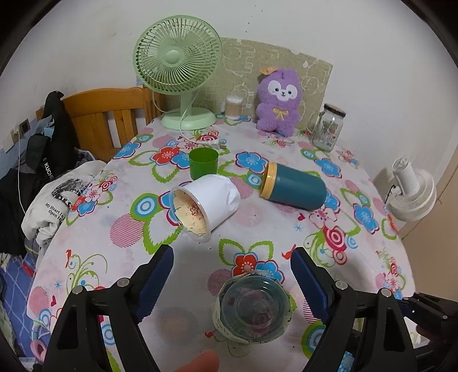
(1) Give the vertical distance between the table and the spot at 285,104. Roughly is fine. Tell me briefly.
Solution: It's 99 millimeters up.
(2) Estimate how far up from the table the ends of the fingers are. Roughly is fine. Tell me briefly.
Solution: The tips are 92 millimeters up.
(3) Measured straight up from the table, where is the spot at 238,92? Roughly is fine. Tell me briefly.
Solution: It's 90 millimeters up.
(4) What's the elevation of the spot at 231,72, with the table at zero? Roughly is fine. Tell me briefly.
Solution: Its height is 159 millimeters.
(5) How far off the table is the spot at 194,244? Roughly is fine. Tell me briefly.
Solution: It's 0 millimeters up.
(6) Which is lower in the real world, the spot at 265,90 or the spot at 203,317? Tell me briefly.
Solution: The spot at 203,317 is lower.
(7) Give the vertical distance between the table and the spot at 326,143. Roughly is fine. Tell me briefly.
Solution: Its height is 28 millimeters.
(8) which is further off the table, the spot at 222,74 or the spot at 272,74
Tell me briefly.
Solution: It's the spot at 272,74.
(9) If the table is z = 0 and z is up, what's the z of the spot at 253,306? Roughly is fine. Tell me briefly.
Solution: Its height is 72 millimeters.
